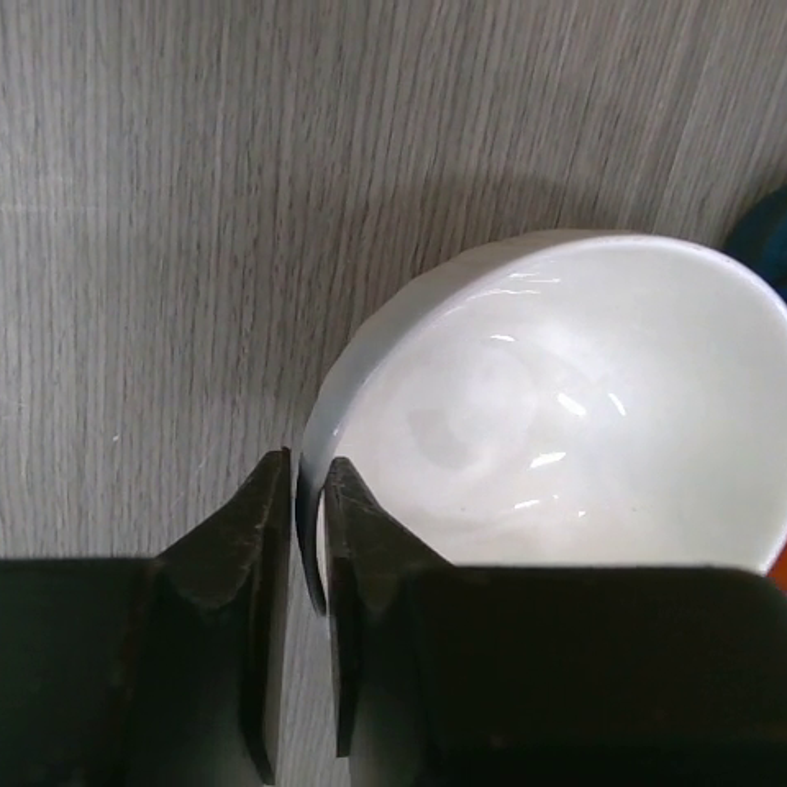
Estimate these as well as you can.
How far ahead, along the approach direction, is the white bowl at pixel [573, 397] from the gripper fingers? Round it. Say it as you would aloud. Answer: Three centimetres.
How far should you strafe to line up with the white bowl? Round it. Say it as you would aloud. Answer: Right: seven centimetres.
